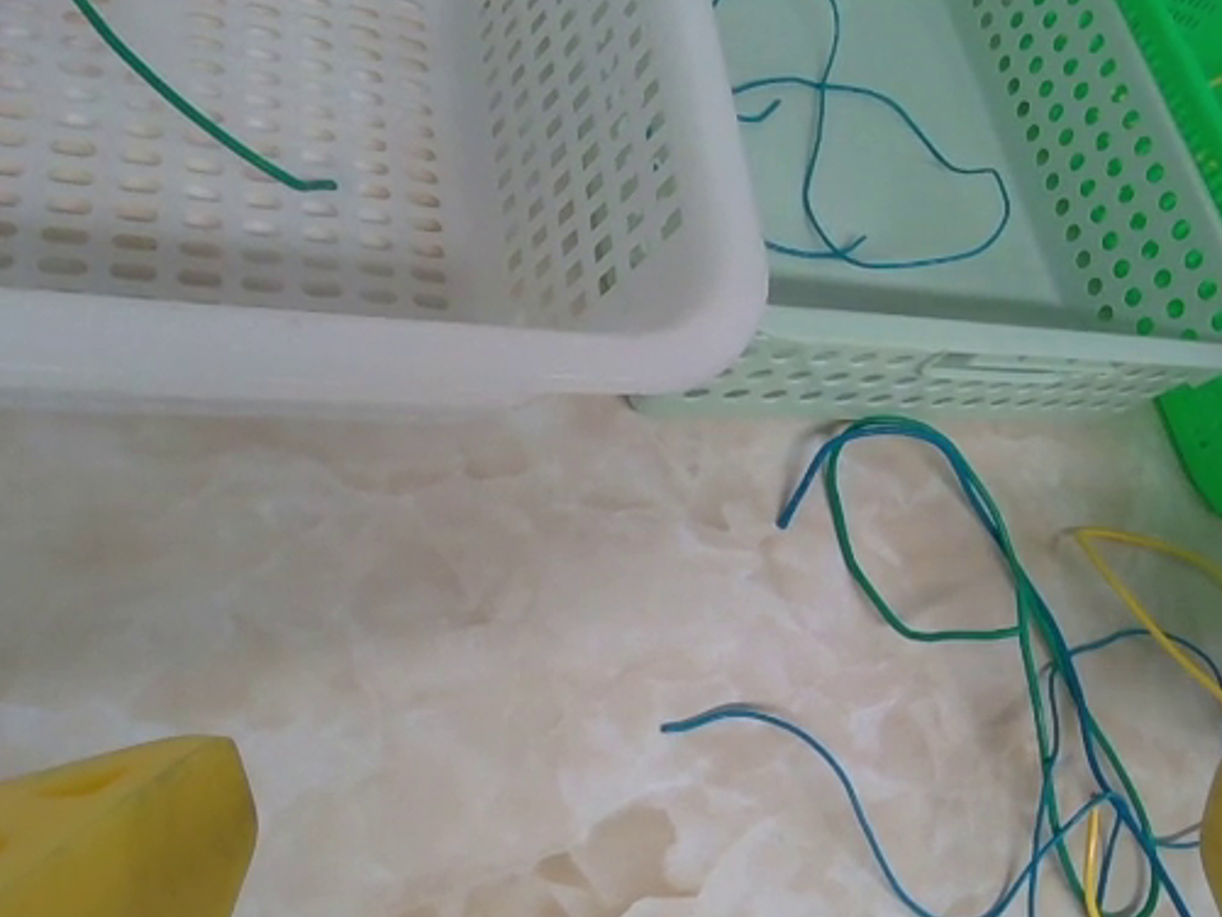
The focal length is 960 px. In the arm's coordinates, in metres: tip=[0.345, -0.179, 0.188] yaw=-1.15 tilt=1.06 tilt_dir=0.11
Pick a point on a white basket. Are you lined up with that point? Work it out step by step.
White basket: at (469, 32)
Spot straight below the gripper: (371, 904)
Gap right in the image ≈ -0.022 m (measured parallel to the ground, though from here the point appears right of the landing spot)
Gap up in the image ≈ 0.271 m
Image right, in the arm's axes = (cos(yaw), sin(yaw)) = (cos(-1.15), sin(-1.15)) = (0.408, -0.913)
Image up, in the arm's axes = (-sin(yaw), cos(yaw)) = (0.913, 0.408)
Move = gap right × image right + gap up × image up = -0.022 × (0.408, -0.913) + 0.271 × (0.913, 0.408) = (0.238, 0.131) m
Goal = tip + move = (0.345, -0.179) + (0.238, 0.131) = (0.583, -0.048) m
Distance to move = √(0.238² + 0.131²) = 0.272 m
Lined up (within 0.02 m)? 0.272 ≥ 0.02, so no
